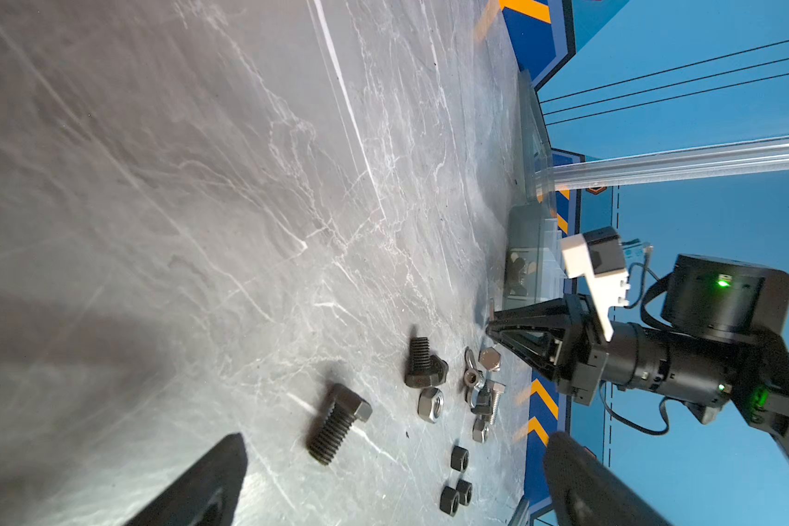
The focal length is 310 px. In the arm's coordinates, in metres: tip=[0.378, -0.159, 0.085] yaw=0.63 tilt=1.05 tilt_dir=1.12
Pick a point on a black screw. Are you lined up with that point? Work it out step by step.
Black screw: pixel (350, 407)
Spot straight below the gripper: (252, 397)
Gap right in the image ≈ 0.041 m
Gap up in the image ≈ -0.015 m
Image right, in the arm's axes = (cos(yaw), sin(yaw)) = (cos(0.63), sin(0.63)) = (0.808, 0.589)
Image up, in the arm's axes = (-sin(yaw), cos(yaw)) = (-0.589, 0.808)
Move = gap right · image right + gap up · image up = 0.041 · (0.808, 0.589) + (-0.015) · (-0.589, 0.808) = (0.042, 0.012) m
New position = tip + move = (0.378, -0.159) + (0.042, 0.012) = (0.420, -0.147) m
Distance to move = √(0.042² + 0.012²) = 0.044 m
Lined up (within 0.02 m)? 0.044 ≥ 0.02, so no
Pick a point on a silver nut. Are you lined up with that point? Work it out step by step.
Silver nut: pixel (430, 401)
Spot straight below the gripper: (252, 397)
Gap right in the image ≈ 0.146 m
Gap up in the image ≈ -0.053 m
Image right, in the arm's axes = (cos(yaw), sin(yaw)) = (cos(0.63), sin(0.63)) = (0.808, 0.589)
Image up, in the arm's axes = (-sin(yaw), cos(yaw)) = (-0.589, 0.808)
Move = gap right · image right + gap up · image up = 0.146 · (0.808, 0.589) + (-0.053) · (-0.589, 0.808) = (0.149, 0.043) m
New position = tip + move = (0.378, -0.159) + (0.149, 0.043) = (0.527, -0.116) m
Distance to move = √(0.149² + 0.043²) = 0.155 m
Lined up (within 0.02 m)? 0.155 ≥ 0.02, so no
